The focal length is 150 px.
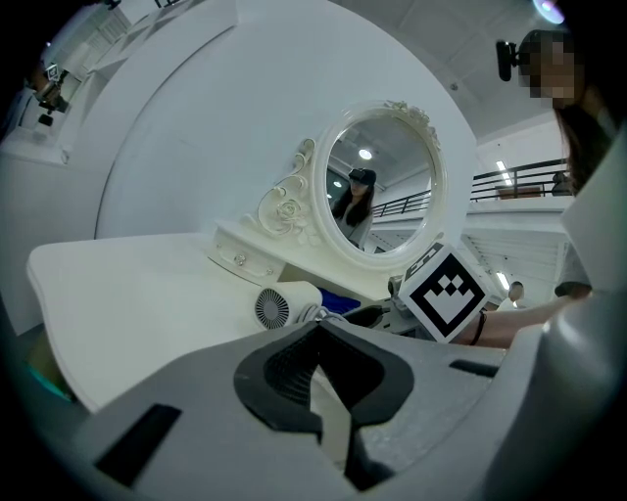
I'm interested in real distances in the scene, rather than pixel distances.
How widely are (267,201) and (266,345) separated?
1.294ft

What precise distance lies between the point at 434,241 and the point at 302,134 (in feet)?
1.98

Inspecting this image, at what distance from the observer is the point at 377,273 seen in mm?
472

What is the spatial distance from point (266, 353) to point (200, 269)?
27.0 centimetres

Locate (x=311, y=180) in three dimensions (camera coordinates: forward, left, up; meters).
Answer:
(0.402, 0.010, 0.199)

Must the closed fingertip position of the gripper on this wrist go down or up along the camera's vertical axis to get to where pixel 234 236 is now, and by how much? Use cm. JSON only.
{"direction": "up", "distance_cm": 8.1}

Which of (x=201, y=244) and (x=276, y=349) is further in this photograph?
(x=201, y=244)

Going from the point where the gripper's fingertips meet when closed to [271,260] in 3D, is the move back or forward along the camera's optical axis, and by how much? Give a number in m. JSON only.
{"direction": "forward", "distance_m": 0.199}

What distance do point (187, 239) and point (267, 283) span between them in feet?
0.83

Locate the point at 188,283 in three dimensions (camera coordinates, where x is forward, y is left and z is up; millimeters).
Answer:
(192, 201, -54)

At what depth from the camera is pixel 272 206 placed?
40.3cm

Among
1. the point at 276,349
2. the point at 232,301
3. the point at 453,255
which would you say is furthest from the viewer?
the point at 232,301

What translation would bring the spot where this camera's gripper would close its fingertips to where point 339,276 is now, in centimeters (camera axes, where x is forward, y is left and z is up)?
(30.6, -6.3, -2.4)

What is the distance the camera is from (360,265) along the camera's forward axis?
454 mm

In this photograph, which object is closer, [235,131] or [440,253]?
[440,253]

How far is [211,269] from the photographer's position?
0.874 feet

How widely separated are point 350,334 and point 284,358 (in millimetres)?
42

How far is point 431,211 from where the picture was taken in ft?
1.67

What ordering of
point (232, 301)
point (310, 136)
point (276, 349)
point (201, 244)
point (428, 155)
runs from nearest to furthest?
point (276, 349) → point (232, 301) → point (201, 244) → point (310, 136) → point (428, 155)

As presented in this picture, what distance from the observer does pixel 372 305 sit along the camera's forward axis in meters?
0.20

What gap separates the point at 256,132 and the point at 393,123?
534 mm

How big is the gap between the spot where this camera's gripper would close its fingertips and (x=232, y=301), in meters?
0.18

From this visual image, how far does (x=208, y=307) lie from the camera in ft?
0.57

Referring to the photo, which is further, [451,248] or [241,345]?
[451,248]

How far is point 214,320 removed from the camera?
16.1cm

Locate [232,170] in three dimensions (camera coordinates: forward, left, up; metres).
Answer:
(0.380, 0.245, 0.237)

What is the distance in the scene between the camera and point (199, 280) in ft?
0.71
